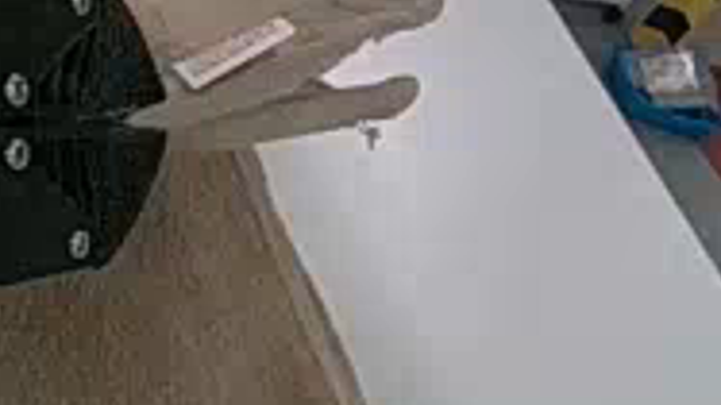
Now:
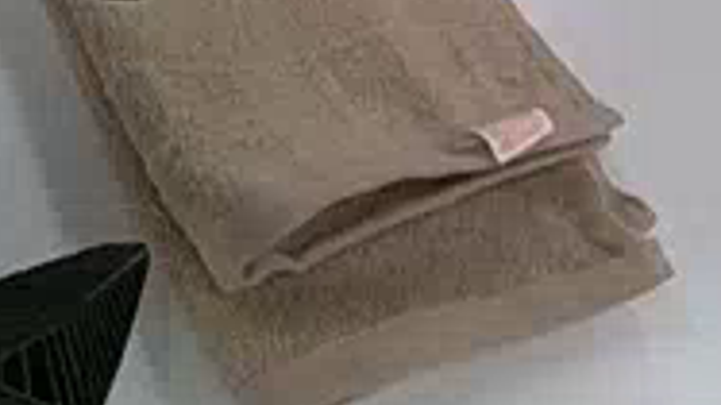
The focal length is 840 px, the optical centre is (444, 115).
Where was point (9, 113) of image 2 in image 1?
out of view
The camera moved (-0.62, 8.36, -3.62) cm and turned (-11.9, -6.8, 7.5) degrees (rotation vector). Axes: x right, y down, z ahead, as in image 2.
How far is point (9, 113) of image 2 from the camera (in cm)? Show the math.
In image 1: out of view, so can't triangulate
Estimated depth: about 26.5 cm
